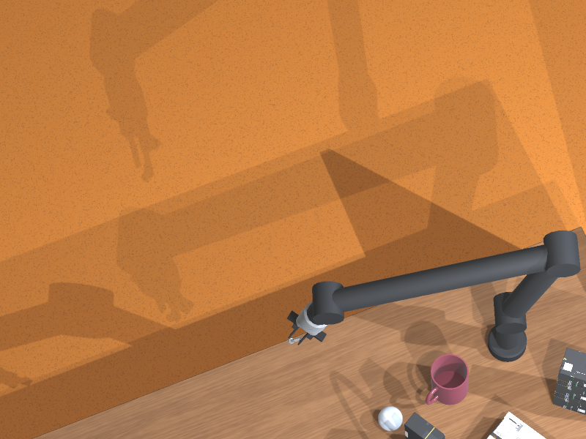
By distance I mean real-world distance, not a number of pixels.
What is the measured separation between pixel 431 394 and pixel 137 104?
1.672m

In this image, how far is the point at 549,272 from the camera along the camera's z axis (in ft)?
9.644

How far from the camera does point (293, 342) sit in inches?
132.77

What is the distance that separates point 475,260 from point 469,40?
5.396ft

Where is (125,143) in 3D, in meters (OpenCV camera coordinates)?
(-0.521, -0.238, 4.467)

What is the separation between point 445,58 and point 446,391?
1.516 metres

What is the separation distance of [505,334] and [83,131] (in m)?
1.757

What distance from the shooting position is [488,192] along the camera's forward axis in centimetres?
426.8

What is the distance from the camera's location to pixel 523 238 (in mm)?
4192

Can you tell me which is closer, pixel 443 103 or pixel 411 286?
pixel 411 286

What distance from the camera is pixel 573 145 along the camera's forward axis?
14.138 ft

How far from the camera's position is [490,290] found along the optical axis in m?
3.472

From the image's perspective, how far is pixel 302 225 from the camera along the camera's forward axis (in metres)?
4.280

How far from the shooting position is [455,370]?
3376 mm

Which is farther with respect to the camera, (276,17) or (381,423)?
(276,17)

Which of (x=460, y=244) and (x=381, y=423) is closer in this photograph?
(x=381, y=423)

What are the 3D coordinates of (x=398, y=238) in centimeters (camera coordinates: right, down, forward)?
(31.2, 5.5, 423.1)
